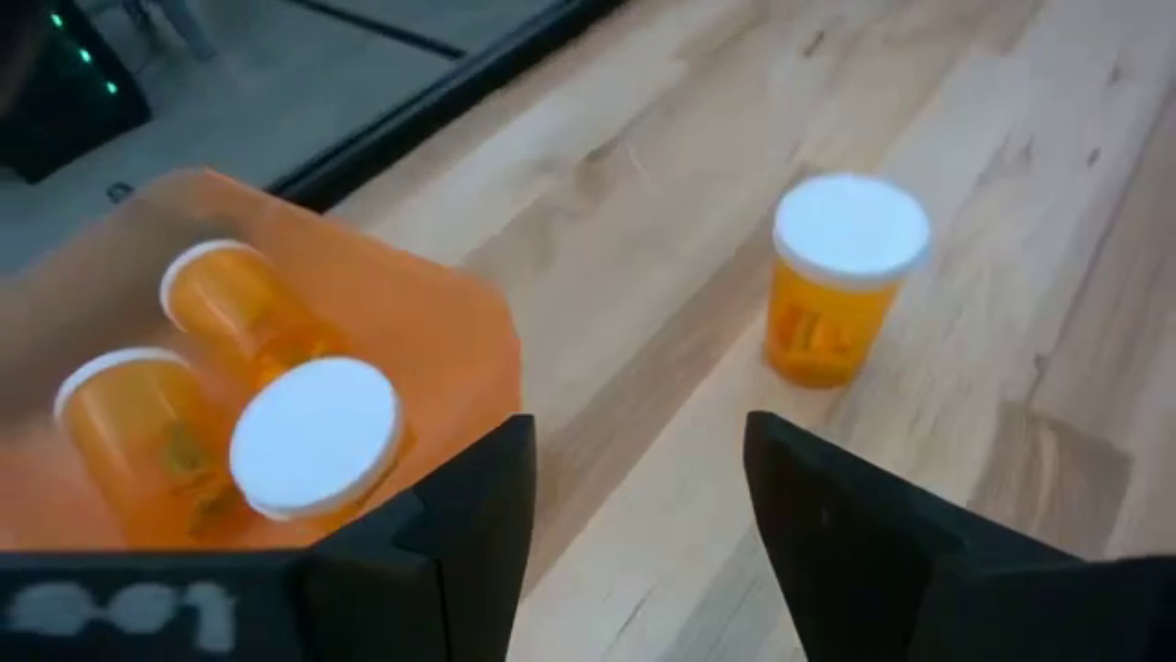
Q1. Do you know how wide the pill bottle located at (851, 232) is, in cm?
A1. approx. 4 centimeters

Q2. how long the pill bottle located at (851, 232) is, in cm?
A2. approx. 8 centimeters

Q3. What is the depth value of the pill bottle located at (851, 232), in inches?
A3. approx. 7 inches

